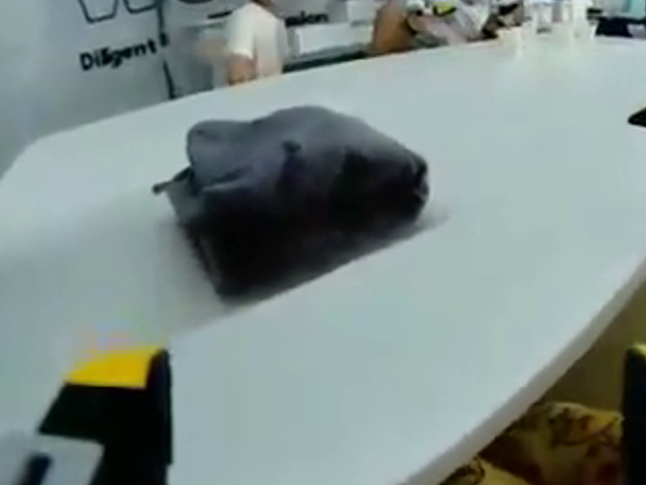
How far does the spot at (569, 324) sit from the spot at (640, 131)? Measure in metres. Return JSON.
=> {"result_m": 0.403}
How far from the camera would you say the spot at (250, 451) is? Measure in metres. Return JSON.
=> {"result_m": 0.181}
Check whether the distance from the camera to the spot at (640, 131) is below 0.2 meters. Return JSON.
=> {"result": false}
How much further from the camera does the spot at (377, 121) appear to be than the spot at (479, 248)? Measure in metres. Return JSON.
=> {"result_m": 0.343}
How far apart, point to point, are the spot at (364, 27) and the spot at (479, 248)? Measure in metres. Return JSON.
=> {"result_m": 2.798}
Say how far the spot at (348, 377) is from the spot at (250, 451). Measure in metres. Return JSON.
=> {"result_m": 0.064}
